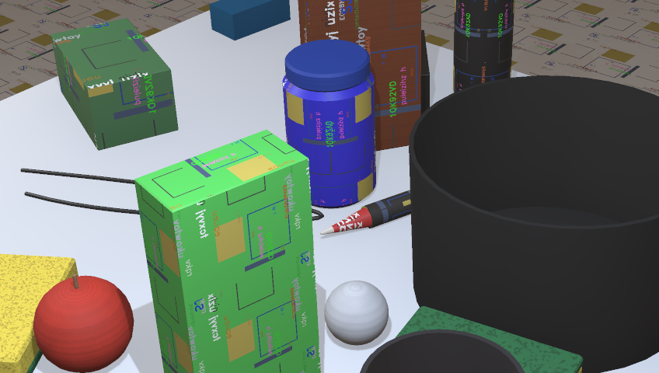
true width of the ball: 4.2 centimeters.
the jar measured length: 13.1 centimeters.
far object the ball vs the box at (115, 83): The box.
the jar width: 6.9 centimeters.
